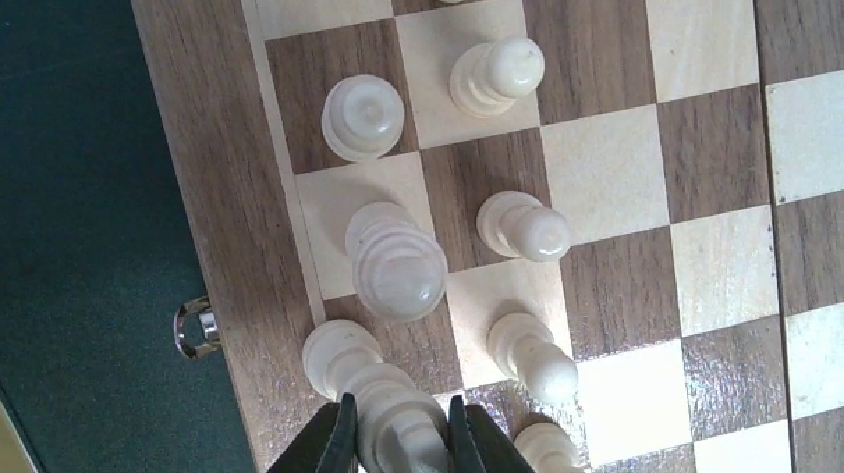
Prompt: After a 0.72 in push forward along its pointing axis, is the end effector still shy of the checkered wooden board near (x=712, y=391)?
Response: Yes.

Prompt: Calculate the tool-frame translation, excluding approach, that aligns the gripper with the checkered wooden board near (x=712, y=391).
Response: 3.3 in to the right / 1.1 in down.

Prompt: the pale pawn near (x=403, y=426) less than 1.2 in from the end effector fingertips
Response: Yes.

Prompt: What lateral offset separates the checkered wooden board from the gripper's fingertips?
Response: 3.3 in to the right.

